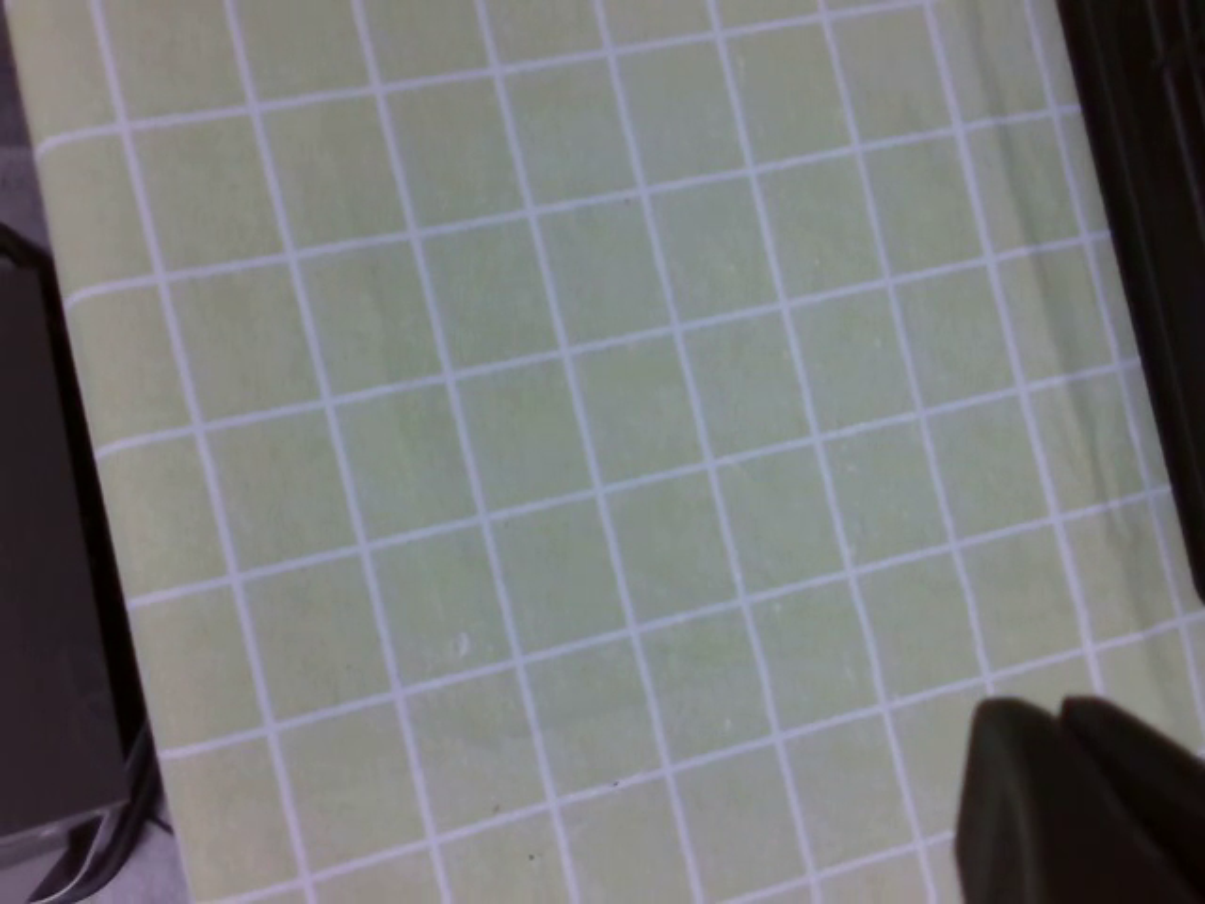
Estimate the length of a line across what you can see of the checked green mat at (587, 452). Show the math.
Actual span ≈ 38.0 cm
Edge pixels: (96, 452), (1160, 452)
Apparent span = 1160 - 96 = 1064 px
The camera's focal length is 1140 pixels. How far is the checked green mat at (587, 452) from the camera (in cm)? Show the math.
Depth = focal length × actual span / apparent span = 1140 × 38.0 / 1064 = 40.7 cm
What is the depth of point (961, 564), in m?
0.42
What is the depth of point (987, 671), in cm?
41.8
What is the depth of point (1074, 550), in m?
0.43
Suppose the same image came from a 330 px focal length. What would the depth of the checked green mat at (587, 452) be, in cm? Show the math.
Depth = focal length × actual span / apparent span = 330 × 38.0 / 1064 = 11.8 cm
